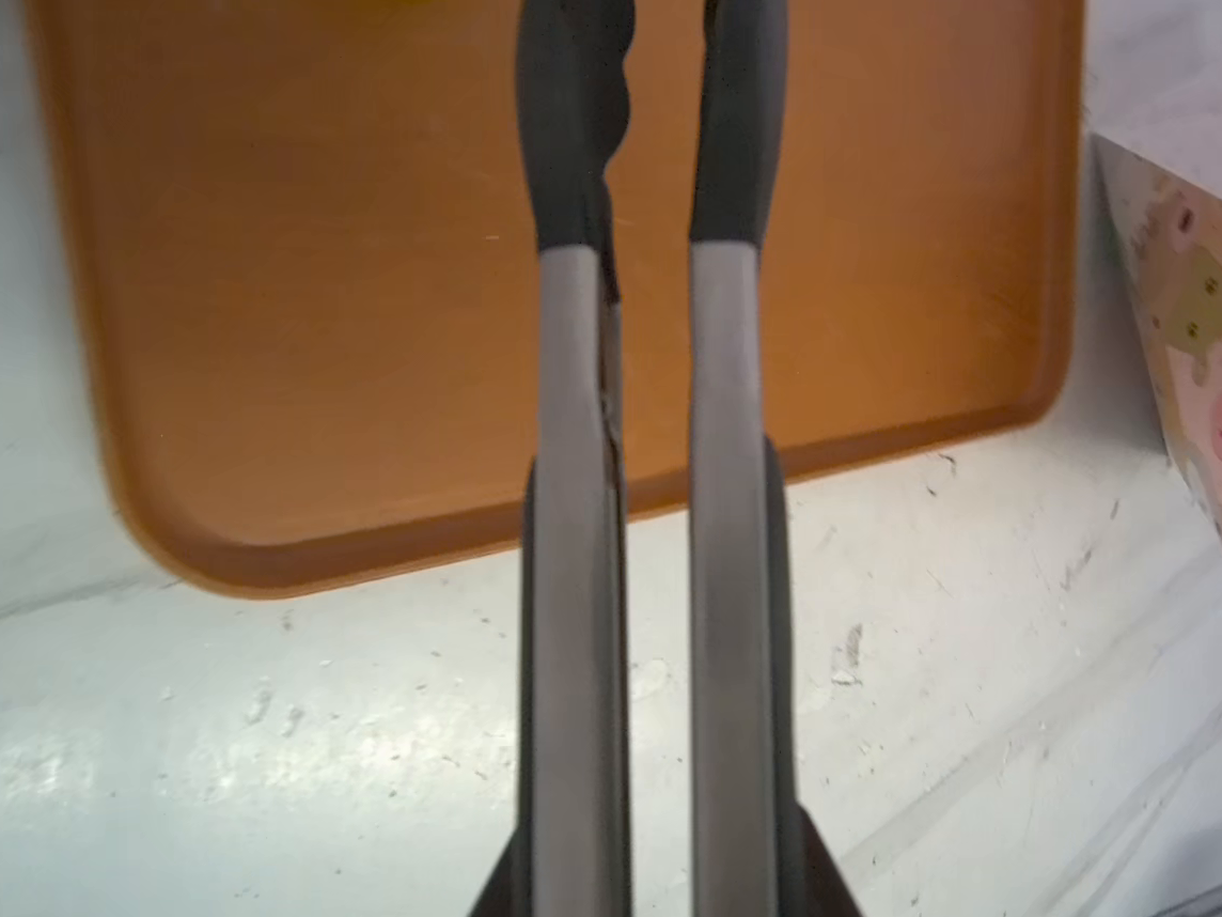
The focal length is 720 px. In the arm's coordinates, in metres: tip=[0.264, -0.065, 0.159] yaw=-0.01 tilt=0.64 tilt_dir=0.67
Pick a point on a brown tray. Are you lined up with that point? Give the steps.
Brown tray: pixel (277, 110)
Where the gripper would land if lowered vertically: (423, 587)
Error right in the image ~ -0.033 m
Error up in the image ~ 0.119 m
Image right, in the arm's axes = (cos(yaw), sin(yaw)) = (cos(-0.01), sin(-0.01)) = (1.000, -0.010)
Image up, in the arm's axes = (-sin(yaw), cos(yaw)) = (0.010, 1.000)
Move = error right * image right + error up * image up = -0.033 * (1.000, -0.010) + 0.119 * (0.010, 1.000) = (-0.032, 0.119) m
Target = tip + move = (0.264, -0.065) + (-0.032, 0.119) = (0.232, 0.054) m
Length of the move = sqrt((-0.032)**2 + 0.119**2) = 0.123 m
Lined up (within 0.02 m)? 0.123 >= 0.02, so no
